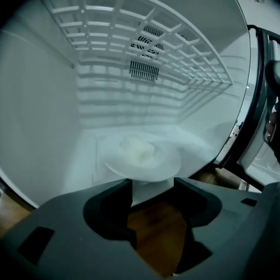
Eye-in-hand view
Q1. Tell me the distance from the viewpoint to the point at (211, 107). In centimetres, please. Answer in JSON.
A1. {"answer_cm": 19.0}

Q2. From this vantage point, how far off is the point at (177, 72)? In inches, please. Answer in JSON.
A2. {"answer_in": 8.2}

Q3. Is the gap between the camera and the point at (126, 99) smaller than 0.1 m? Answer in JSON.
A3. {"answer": false}

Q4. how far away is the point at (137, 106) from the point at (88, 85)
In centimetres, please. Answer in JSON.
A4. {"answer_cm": 14.0}

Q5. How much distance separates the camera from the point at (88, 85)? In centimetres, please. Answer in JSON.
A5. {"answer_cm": 16.3}

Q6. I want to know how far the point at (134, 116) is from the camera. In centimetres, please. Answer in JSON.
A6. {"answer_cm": 25.1}

